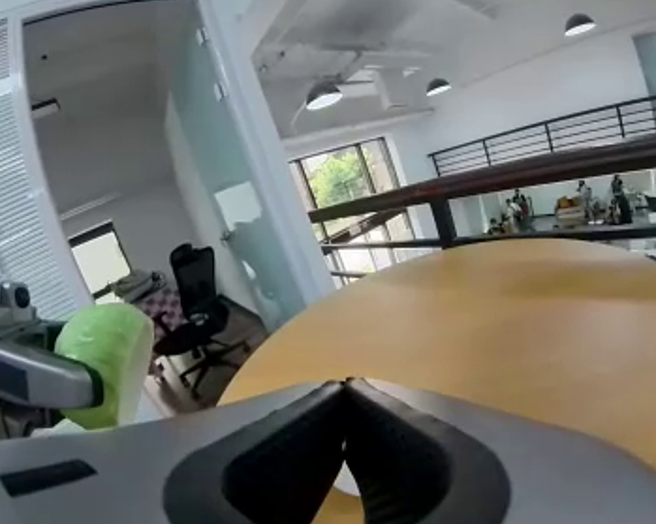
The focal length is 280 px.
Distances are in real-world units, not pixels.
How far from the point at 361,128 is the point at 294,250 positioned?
3.27m

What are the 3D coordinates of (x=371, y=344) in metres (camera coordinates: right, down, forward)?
(0.093, 0.182, 0.608)

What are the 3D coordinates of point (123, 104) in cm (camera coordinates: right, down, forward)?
(-251.7, -183.0, 274.6)

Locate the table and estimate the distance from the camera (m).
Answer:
(577, 329), 0.363 m

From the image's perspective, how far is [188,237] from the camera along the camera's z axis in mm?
3455

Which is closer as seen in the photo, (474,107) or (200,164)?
(200,164)

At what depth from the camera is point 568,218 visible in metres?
3.53

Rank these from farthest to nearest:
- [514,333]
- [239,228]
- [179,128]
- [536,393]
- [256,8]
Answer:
1. [179,128]
2. [239,228]
3. [256,8]
4. [514,333]
5. [536,393]

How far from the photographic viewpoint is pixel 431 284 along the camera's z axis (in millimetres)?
729

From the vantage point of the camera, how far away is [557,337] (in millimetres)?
377

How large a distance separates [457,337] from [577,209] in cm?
469.7

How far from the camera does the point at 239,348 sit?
232.5 centimetres

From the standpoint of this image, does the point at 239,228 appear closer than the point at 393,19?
Yes

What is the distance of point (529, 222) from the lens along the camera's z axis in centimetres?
407.0

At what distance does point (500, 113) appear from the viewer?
331.0cm

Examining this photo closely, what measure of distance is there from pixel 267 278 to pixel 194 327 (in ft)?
2.93

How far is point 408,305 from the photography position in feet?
2.25

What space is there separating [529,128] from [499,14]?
1659 millimetres

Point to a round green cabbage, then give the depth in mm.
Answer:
[102, 355], 154 mm
